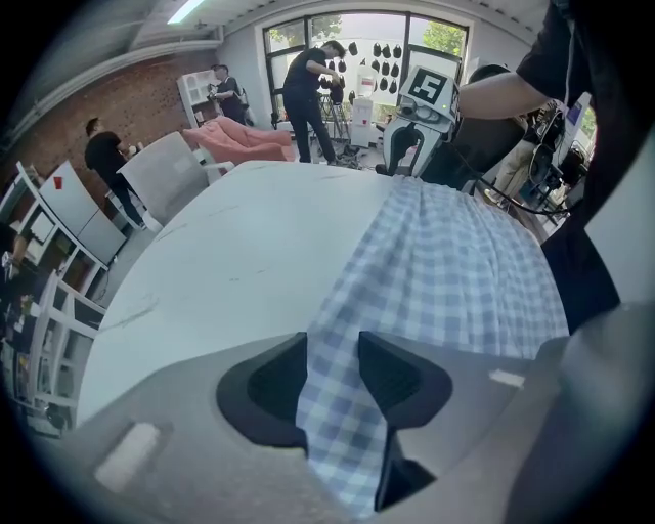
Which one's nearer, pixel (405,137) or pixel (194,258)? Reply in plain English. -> Looks like pixel (194,258).
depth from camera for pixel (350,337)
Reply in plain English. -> Depth: 111 millimetres.
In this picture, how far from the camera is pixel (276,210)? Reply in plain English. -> Roughly 200 millimetres from the viewpoint.
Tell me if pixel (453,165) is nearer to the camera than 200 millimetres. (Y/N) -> N
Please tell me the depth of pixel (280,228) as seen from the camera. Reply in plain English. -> Roughly 180 millimetres.
